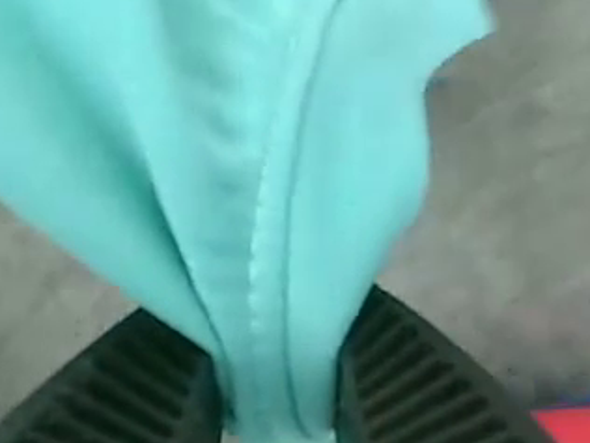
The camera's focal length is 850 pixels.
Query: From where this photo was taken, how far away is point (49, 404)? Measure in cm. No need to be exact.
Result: Approximately 10cm.
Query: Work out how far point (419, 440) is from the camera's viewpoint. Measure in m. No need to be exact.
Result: It's about 0.10m away.
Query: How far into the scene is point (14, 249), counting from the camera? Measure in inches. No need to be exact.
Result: The camera is 10in from point (14, 249).
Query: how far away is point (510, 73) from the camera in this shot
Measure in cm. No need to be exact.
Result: Somewhere near 27cm.
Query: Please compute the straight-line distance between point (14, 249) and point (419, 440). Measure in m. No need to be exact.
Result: ~0.19m
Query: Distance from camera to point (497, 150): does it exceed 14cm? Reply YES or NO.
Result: YES
